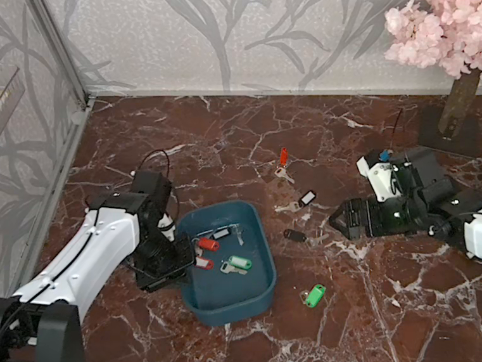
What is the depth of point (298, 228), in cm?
98.4
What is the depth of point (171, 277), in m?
0.76
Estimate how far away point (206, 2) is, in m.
1.06
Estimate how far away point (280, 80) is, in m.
1.25
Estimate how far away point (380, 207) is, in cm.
76.7
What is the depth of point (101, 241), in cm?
55.0
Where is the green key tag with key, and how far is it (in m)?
(313, 298), 0.888 m
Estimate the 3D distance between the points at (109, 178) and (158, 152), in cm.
12.5
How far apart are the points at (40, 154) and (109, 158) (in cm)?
15.8
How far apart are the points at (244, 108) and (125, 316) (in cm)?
56.4
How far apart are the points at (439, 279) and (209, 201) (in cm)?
50.0
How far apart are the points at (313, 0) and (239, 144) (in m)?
0.38
